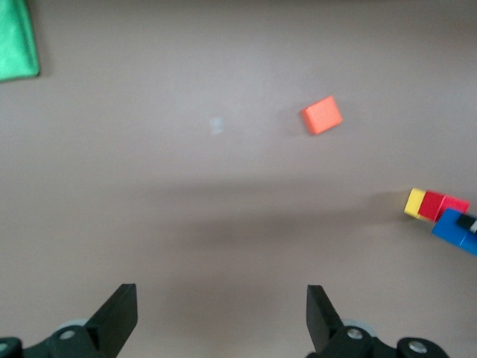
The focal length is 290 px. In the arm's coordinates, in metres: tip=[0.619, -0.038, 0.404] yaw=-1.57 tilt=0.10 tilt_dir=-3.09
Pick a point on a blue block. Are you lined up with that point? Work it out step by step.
Blue block: at (446, 229)
Going straight down, the gripper lands at: (234, 175)
Offset right in the picture ≈ 0.327 m
Offset up in the picture ≈ -0.067 m
Picture right, in the arm's axes = (cos(yaw), sin(yaw)) = (cos(-1.57), sin(-1.57)) = (0.001, -1.000)
Picture up, in the arm's axes = (-sin(yaw), cos(yaw)) = (1.000, 0.001)
Move = offset right × picture right + offset up × picture up = 0.327 × (0.001, -1.000) + (-0.067) × (1.000, 0.001) = (-0.067, -0.327) m
Goal = tip + move = (0.619, -0.038) + (-0.067, -0.327) = (0.552, -0.365) m
Length of the move = √((-0.067)² + (-0.327)²) = 0.334 m
Lined up (within 0.02 m)? 0.334 ≥ 0.02, so no
